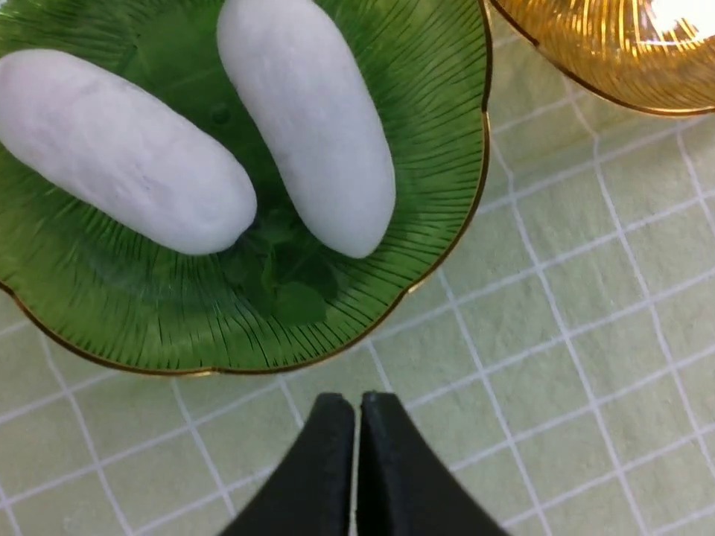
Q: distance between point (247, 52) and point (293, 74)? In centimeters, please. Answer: 2.2
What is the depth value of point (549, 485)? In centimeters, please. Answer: 35.4
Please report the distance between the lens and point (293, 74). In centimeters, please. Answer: 27.8
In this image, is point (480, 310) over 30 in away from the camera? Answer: no
